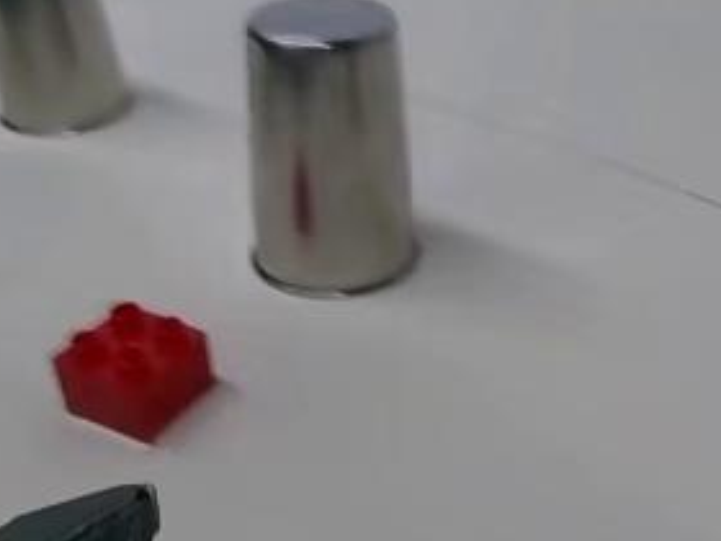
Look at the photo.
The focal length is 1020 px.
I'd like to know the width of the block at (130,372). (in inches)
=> Looks like 1.4in.
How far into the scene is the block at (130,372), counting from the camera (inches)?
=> The camera is 10.1in from the block at (130,372).
